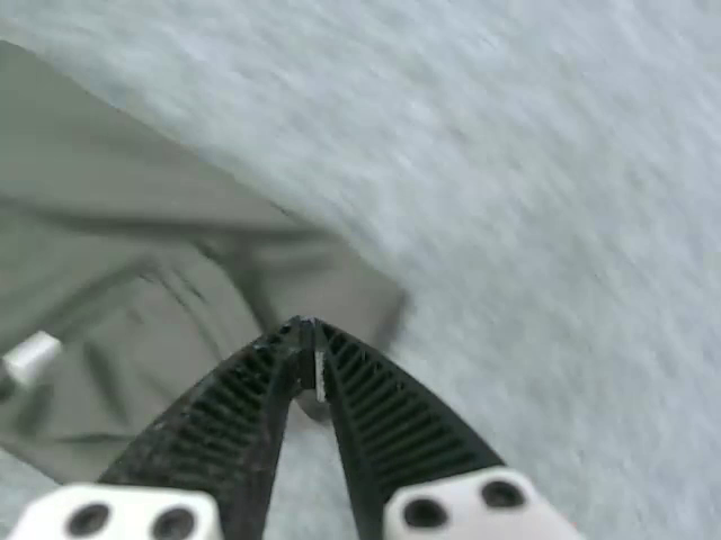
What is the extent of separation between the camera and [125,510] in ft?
0.238

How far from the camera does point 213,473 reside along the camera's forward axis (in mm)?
83

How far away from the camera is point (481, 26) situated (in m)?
0.244

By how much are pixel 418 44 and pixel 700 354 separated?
228 mm

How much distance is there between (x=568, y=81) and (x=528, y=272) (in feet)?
0.319

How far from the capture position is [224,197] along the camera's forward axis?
220 millimetres

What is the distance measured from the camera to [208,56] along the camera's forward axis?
21.6 cm

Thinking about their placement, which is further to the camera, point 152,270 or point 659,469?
point 659,469

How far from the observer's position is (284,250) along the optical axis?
22.7cm

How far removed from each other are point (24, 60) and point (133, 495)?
19.5 cm

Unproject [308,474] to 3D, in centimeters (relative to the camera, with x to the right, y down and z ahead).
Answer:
(-2.1, 9.7, 23.6)

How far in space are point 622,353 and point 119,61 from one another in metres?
0.278

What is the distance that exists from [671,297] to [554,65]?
140mm

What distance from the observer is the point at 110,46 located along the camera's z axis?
0.681 ft

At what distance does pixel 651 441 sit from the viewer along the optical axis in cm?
28.1

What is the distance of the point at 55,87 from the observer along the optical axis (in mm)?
203

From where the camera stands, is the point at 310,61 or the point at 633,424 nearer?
the point at 310,61

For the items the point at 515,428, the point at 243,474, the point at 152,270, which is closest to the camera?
the point at 243,474

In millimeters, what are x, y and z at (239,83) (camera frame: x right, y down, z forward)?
(-49, -77, 220)

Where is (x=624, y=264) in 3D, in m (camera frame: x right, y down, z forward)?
(0.142, 0.001, 0.270)

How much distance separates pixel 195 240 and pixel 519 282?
157mm

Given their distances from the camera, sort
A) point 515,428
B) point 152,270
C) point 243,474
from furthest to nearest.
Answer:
point 515,428, point 152,270, point 243,474
